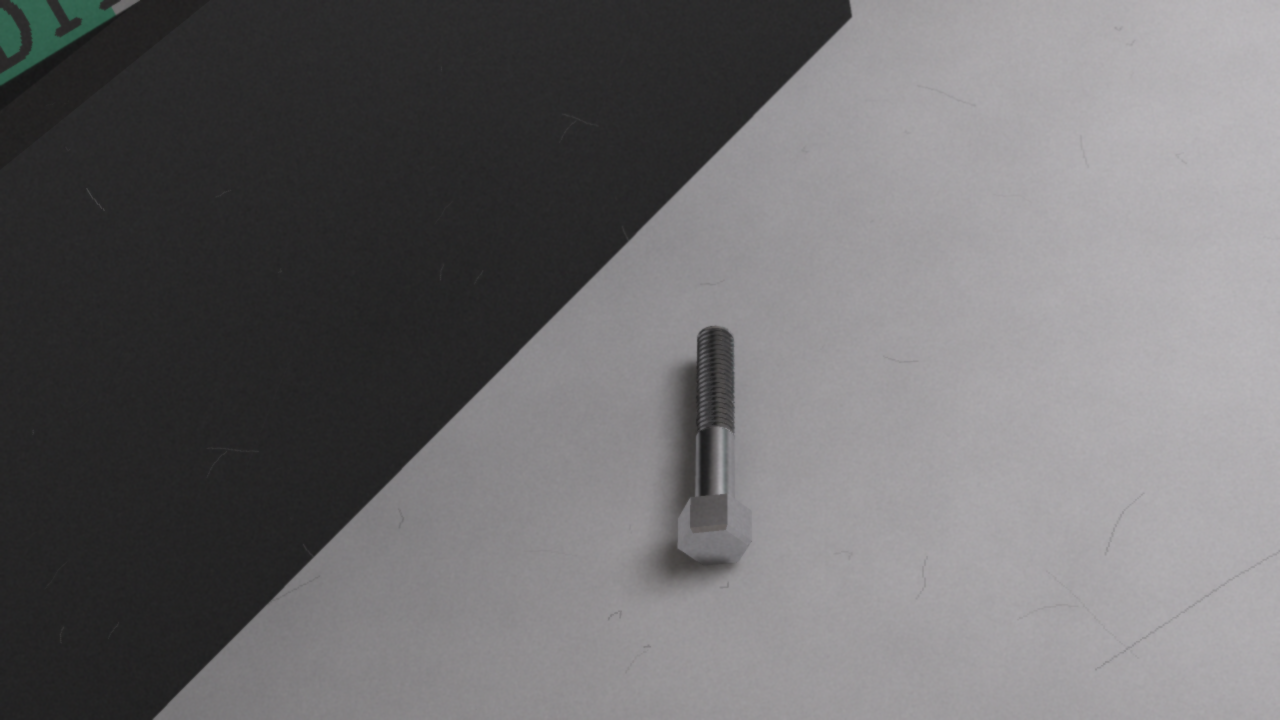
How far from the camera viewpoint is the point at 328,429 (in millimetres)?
366

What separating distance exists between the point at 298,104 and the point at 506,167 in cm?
6.0

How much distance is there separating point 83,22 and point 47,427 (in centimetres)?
8.6

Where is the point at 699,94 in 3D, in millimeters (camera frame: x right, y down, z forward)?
(13, -60, 416)

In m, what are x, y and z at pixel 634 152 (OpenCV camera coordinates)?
(-0.001, -0.046, 0.406)

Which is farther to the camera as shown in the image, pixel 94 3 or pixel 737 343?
pixel 737 343

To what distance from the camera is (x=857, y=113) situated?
42.9 cm

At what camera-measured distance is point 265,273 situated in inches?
13.22

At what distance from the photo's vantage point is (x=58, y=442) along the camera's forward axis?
1.032 ft

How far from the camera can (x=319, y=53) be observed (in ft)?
1.066

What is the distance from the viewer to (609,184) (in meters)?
0.404

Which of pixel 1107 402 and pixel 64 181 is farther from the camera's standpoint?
pixel 1107 402

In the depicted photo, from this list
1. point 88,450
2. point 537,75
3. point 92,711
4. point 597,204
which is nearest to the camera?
point 88,450

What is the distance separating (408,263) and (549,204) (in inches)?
1.58

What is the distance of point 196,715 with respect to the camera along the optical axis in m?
0.358

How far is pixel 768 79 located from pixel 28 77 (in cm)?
21.0

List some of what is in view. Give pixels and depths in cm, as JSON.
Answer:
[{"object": "bolt", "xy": [714, 501], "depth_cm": 34.9}]

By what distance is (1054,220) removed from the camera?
0.394 meters
